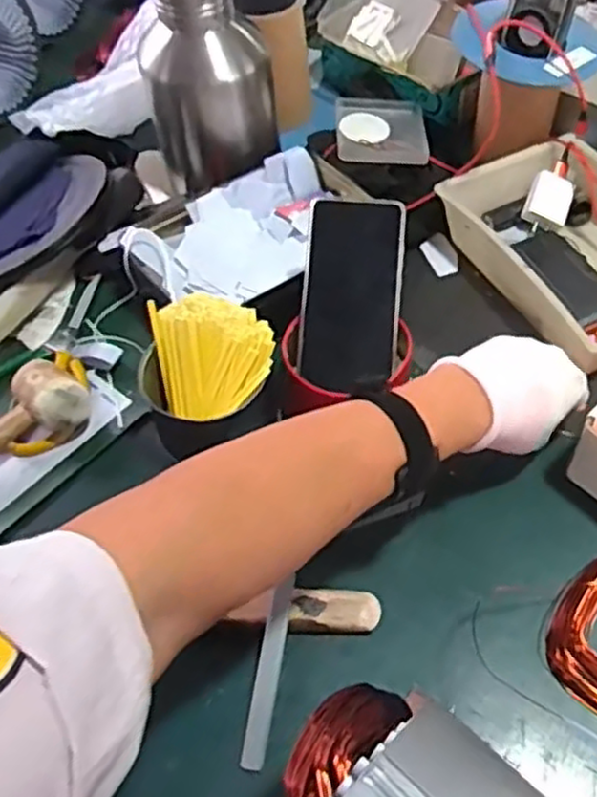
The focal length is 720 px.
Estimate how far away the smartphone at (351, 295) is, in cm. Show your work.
Edges: (360, 200), (343, 393)
Real size parallel to the image plane ~ 15.6 cm
Size in pixels = sqrt((360 - 343)**2 + (393 - 200)**2) = 194 px
Depth = focal length * real size / size in pixels = 720 * 15.6 / 194 = 57.9 cm
